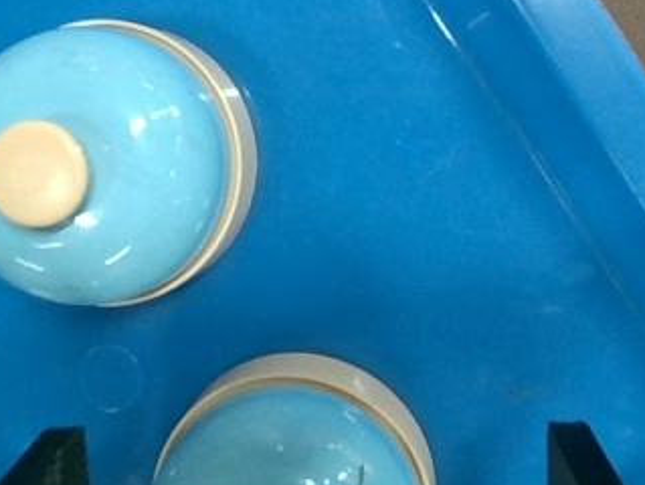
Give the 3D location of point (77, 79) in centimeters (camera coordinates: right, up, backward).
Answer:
(-4.8, 3.2, -15.3)

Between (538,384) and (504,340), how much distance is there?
0.042 ft

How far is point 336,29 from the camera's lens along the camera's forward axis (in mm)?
177

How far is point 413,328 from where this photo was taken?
0.609 feet

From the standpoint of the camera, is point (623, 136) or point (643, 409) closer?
point (623, 136)

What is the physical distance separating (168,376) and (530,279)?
90mm

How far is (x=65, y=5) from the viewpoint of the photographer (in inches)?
7.29

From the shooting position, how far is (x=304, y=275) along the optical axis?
0.616 feet

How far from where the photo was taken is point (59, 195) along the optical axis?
147mm

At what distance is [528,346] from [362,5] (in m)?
0.087

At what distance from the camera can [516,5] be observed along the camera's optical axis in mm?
142

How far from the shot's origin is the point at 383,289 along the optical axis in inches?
7.30

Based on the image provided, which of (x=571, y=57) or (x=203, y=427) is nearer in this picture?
(x=571, y=57)

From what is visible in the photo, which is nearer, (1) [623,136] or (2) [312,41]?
(1) [623,136]

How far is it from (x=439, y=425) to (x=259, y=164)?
0.075 metres

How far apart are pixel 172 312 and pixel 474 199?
77 mm

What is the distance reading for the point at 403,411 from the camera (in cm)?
18.3

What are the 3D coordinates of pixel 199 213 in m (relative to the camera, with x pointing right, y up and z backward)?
(-0.025, 0.006, -0.163)

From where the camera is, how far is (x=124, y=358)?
0.197 metres

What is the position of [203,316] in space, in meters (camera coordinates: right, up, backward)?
(-0.028, -0.017, -0.193)
